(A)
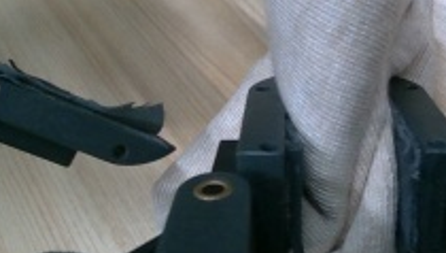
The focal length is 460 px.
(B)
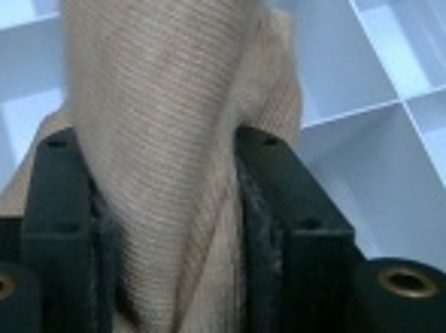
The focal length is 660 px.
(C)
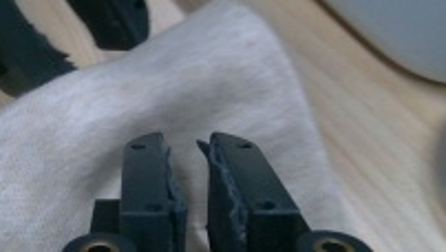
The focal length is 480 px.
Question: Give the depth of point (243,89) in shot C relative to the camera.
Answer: It's roughly 3.9 in from the lens.

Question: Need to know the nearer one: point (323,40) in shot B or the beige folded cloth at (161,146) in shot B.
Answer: The beige folded cloth at (161,146) in shot B is closest.

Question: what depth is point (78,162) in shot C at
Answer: Roughly 3.4 in from the viewpoint.

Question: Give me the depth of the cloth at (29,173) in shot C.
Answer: I'd say 3.3 in.

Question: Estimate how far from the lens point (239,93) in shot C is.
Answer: It's about 3.9 in away.

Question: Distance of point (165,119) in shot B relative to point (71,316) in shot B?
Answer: Somewhere around 0.9 in.

